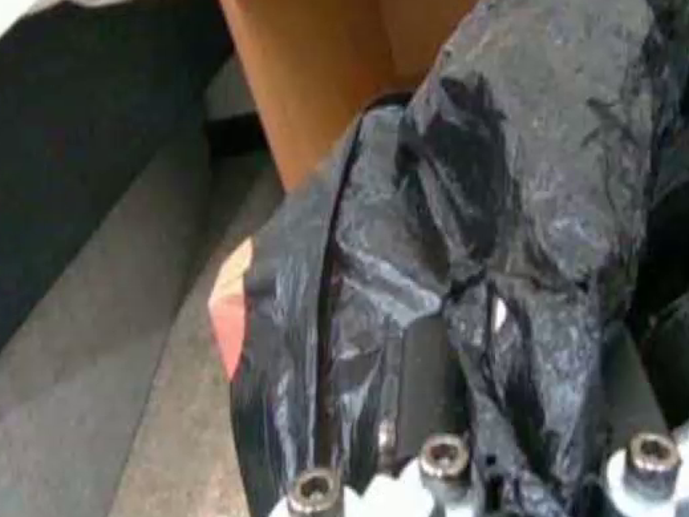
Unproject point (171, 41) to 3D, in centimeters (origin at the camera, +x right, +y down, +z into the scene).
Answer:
(-15.8, -15.1, 64.6)

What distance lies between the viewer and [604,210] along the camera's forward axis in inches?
4.09

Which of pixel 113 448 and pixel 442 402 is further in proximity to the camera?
pixel 113 448

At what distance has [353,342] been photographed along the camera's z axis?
0.423 feet

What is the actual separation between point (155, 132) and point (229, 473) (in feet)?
0.805

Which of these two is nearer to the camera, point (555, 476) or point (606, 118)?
point (555, 476)

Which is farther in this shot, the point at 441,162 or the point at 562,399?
the point at 441,162

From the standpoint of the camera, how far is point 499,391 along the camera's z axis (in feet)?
0.334

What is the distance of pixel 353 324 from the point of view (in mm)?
130

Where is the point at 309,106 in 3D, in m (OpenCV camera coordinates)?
(-0.032, -0.113, 0.667)

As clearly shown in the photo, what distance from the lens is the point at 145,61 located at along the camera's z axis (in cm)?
61.1

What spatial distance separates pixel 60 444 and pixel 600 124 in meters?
0.549

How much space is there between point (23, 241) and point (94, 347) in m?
0.152

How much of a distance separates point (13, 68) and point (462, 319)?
0.445 metres

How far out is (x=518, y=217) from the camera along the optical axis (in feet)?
0.352

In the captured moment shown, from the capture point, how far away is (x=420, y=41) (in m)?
0.865

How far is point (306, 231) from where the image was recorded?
14.5cm

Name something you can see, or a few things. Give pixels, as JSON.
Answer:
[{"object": "bin liner", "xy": [660, 125]}]
